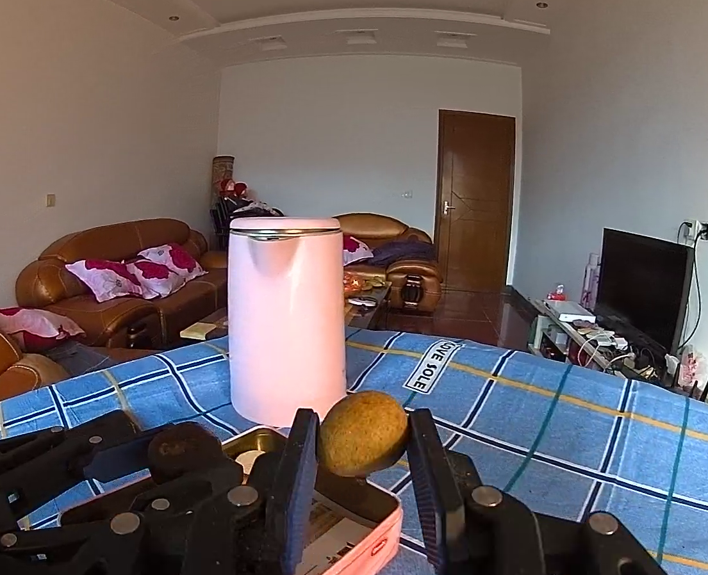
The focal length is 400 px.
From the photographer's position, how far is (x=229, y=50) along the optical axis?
3.726m

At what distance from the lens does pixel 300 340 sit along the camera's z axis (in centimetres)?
38.7

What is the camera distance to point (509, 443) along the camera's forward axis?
351mm

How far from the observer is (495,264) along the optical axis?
4318 mm

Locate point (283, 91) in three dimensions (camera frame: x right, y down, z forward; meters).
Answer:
(-0.819, -2.296, 4.148)

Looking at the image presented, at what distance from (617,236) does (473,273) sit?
2696mm

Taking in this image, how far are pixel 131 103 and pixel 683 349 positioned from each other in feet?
13.630

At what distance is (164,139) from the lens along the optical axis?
11.032 feet

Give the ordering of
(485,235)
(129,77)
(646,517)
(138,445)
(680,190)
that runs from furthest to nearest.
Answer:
(485,235), (129,77), (680,190), (646,517), (138,445)

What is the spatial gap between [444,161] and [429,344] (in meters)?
4.051

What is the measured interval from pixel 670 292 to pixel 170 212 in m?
3.936

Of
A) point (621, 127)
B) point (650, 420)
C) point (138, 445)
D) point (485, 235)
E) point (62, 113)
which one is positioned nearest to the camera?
point (138, 445)

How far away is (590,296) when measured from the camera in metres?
2.057

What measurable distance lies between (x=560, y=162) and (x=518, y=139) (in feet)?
4.137

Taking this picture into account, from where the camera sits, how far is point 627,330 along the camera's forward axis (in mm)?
1523

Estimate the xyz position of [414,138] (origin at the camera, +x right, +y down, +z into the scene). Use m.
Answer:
(0.658, -1.660, 4.121)

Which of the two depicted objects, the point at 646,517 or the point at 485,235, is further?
the point at 485,235

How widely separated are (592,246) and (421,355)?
2.445m

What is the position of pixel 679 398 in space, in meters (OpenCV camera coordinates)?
(0.357, 0.113, 0.308)

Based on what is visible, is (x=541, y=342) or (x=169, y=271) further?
(x=169, y=271)

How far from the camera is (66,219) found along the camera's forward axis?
7.467 feet

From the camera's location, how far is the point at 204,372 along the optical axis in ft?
1.523

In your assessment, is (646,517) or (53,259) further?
(53,259)
